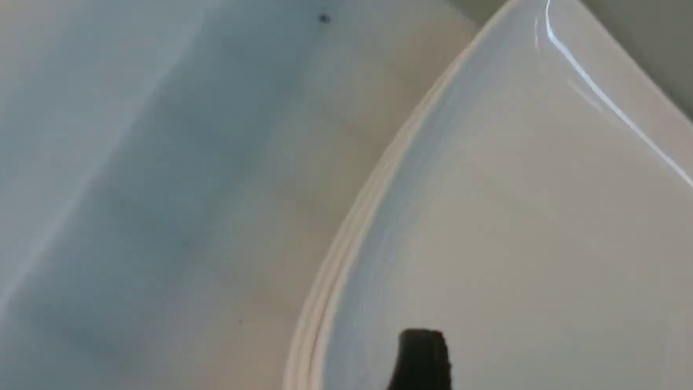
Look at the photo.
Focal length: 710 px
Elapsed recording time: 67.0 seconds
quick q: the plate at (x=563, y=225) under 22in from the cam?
yes
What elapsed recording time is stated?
The stated elapsed recording time is 67.0 seconds.
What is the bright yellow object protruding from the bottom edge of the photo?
That object is black, not yellow.
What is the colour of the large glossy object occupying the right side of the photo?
White or off-white
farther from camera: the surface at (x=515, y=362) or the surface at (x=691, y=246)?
Probably the surface at (x=691, y=246).
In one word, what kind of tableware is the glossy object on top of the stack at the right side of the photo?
Plate
